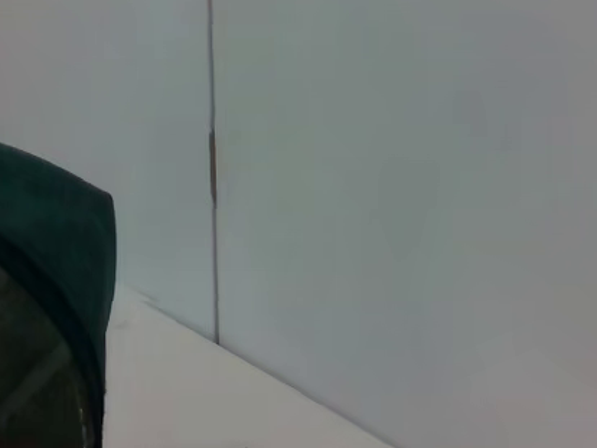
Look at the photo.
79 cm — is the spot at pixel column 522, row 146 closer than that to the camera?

yep

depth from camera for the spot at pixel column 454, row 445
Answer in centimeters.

It's roughly 44.9 cm from the lens.

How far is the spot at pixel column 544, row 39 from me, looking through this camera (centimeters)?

34.4 cm or so.

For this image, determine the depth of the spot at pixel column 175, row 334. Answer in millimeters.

Around 629 mm.

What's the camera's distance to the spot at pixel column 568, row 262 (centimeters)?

I'd say 36.5 cm.

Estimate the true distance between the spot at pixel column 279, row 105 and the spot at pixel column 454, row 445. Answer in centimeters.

Around 20.4 cm, point to point.

